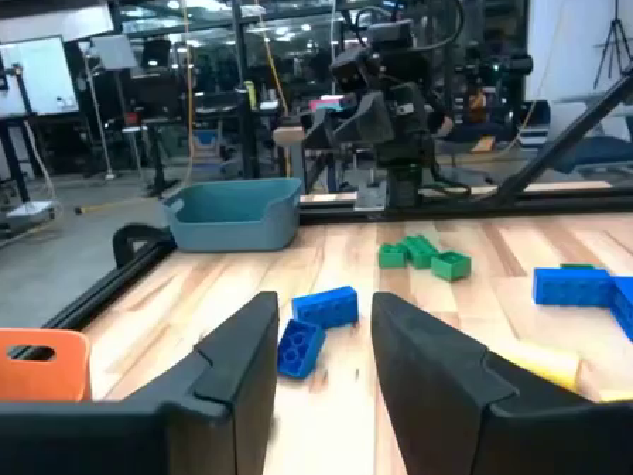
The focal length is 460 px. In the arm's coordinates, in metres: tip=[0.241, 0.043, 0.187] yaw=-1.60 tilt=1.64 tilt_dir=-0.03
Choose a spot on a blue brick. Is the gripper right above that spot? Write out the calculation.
Blue brick: pixel (567, 286)
Where the gripper would land: below the image
Error right in the image ~ 0.249 m
Error up in the image ~ 0.321 m
Image right, in the arm's axes = (cos(yaw), sin(yaw)) = (cos(-1.60), sin(-1.60)) = (-0.029, -1.000)
Image up, in the arm's axes = (-sin(yaw), cos(yaw)) = (1.000, -0.029)
Move = error right * image right + error up * image up = 0.249 * (-0.029, -1.000) + 0.321 * (1.000, -0.029) = (0.314, -0.258) m
Target = tip + move = (0.241, 0.043) + (0.314, -0.258) = (0.555, -0.215) m
Length of the move = sqrt(0.314**2 + (-0.258)**2) = 0.406 m
Lined up (within 0.02 m)? 0.406 >= 0.02, so no
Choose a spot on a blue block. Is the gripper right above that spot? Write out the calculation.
Blue block: pixel (328, 308)
Where the gripper would land: below the image
Error right in the image ~ 0.011 m
Error up in the image ~ 0.314 m
Image right, in the arm's axes = (cos(yaw), sin(yaw)) = (cos(-1.60), sin(-1.60)) = (-0.029, -1.000)
Image up, in the arm's axes = (-sin(yaw), cos(yaw)) = (1.000, -0.029)
Move = error right * image right + error up * image up = 0.011 * (-0.029, -1.000) + 0.314 * (1.000, -0.029) = (0.314, -0.020) m
Target = tip + move = (0.241, 0.043) + (0.314, -0.020) = (0.555, 0.023) m
Length of the move = sqrt(0.314**2 + (-0.020)**2) = 0.315 m
Lined up (within 0.02 m)? 0.315 >= 0.02, so no
